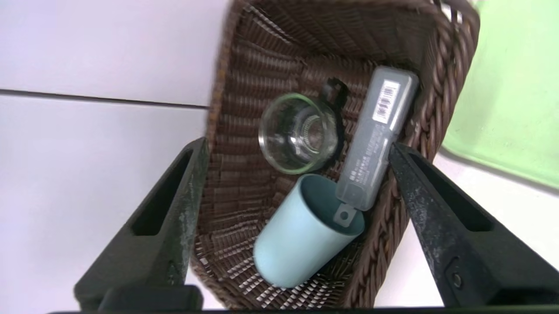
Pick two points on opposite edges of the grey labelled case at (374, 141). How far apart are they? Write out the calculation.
Physical size ≈ 10.9 cm
Opposite edges: (353, 207), (399, 69)
Size in pixels = √((399 - 353)² + (207 - 69)²) = 145 px
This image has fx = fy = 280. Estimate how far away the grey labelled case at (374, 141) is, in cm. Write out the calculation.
Distance from the camera = focal length · physical size / size in pixels = 280 · 10.9 / 145 = 21.0 cm
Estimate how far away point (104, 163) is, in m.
0.229
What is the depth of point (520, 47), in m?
0.201
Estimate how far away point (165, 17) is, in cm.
22.0
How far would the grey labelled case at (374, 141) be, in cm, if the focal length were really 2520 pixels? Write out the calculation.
Distance from the camera = focal length · physical size / size in pixels = 2520 · 10.9 / 145 = 189.4 cm
